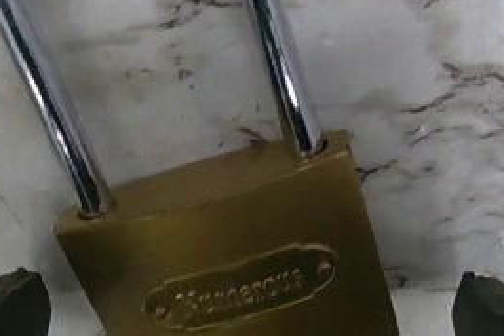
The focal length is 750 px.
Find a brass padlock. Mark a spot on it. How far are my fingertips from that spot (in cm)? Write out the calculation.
Where the fingertips would meet: pixel (250, 293), depth ≈ 14.9 cm
Brass padlock: pixel (229, 270), depth ≈ 13.9 cm
Forward = object depth − fingertip depth = 13.9 − 14.9 = -1.0 cm
Right of the fingertips ≈ -0.3 cm
Down from the fingertips ≈ -0.6 cm
Total distance = √(forward² + right² + down²) = √((-1.0)² + (-0.3)² + (-0.6)²) = 1.2 cm
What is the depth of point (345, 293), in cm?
14.4
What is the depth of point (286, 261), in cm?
13.9
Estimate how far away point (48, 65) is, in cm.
13.2
